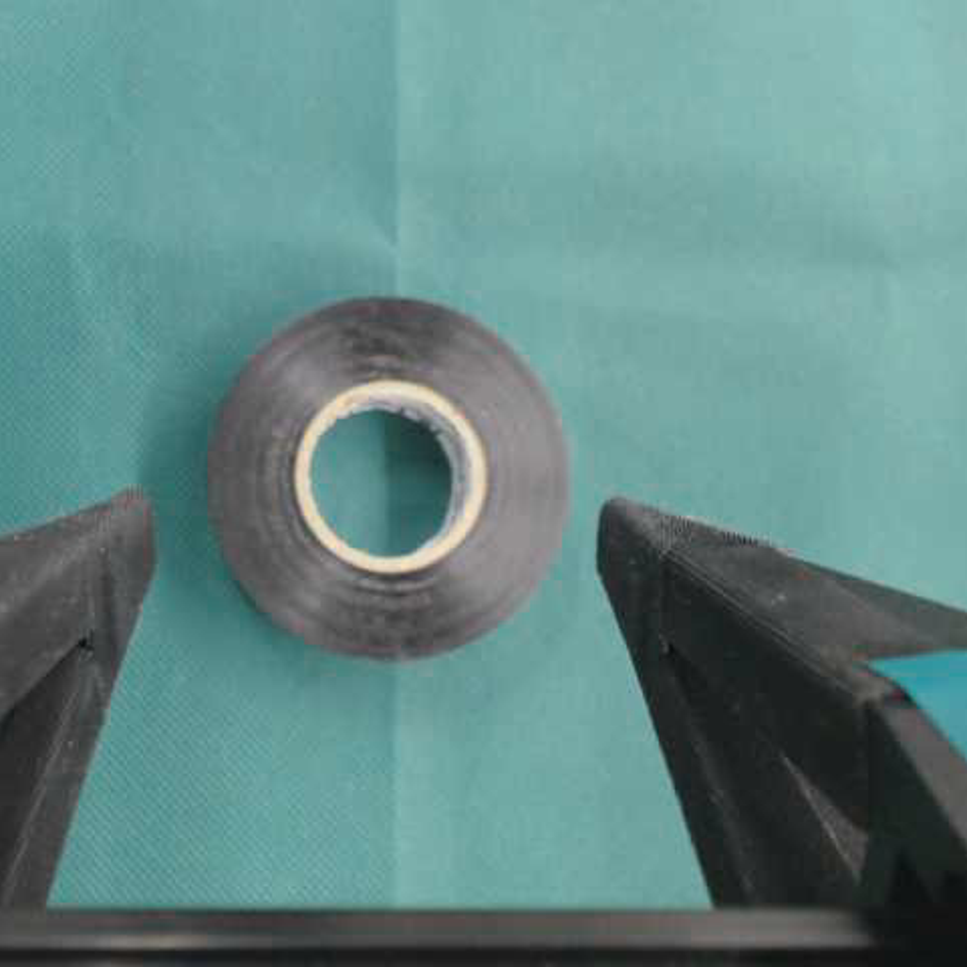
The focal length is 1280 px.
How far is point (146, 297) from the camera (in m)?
0.264
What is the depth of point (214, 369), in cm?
26.5
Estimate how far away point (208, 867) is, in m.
0.253
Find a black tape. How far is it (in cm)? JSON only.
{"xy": [339, 605], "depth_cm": 24.5}
